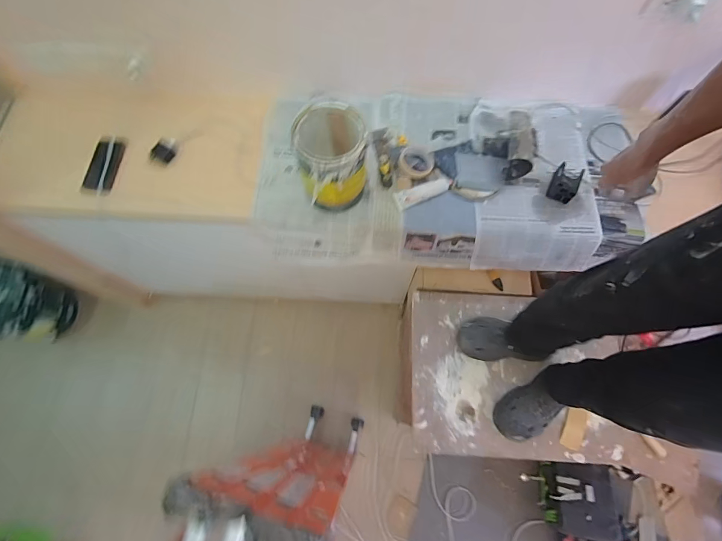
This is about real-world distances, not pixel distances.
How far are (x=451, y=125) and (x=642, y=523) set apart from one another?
1713 millimetres

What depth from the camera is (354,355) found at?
169.3cm

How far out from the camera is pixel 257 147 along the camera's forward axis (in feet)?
3.330

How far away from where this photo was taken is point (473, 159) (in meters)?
0.986

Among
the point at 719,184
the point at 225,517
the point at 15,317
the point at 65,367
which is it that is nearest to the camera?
the point at 225,517

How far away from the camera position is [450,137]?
102.0 cm

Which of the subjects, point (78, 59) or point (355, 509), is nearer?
point (78, 59)

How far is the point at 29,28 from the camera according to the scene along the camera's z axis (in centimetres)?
89.6

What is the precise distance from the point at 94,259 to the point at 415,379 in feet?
4.150

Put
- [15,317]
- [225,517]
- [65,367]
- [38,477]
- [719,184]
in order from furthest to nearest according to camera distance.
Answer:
[65,367] > [38,477] > [15,317] > [719,184] > [225,517]

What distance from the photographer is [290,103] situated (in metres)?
1.014

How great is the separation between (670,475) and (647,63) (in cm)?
117.0

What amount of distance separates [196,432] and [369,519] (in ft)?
3.434

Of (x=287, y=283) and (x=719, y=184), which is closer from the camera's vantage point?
(x=719, y=184)

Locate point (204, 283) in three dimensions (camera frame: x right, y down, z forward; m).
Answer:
(-0.674, 0.056, 1.562)

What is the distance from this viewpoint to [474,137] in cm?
101.6

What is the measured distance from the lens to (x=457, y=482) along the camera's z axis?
1491 mm

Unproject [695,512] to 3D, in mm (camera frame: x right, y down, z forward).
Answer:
(1336, 967, 1454)

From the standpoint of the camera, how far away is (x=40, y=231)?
3.990ft

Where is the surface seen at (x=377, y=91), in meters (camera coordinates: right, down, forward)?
(0.049, -0.534, 1.084)

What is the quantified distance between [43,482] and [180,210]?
60.68 inches

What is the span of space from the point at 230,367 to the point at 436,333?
145.2 cm

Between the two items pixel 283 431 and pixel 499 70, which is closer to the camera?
pixel 499 70
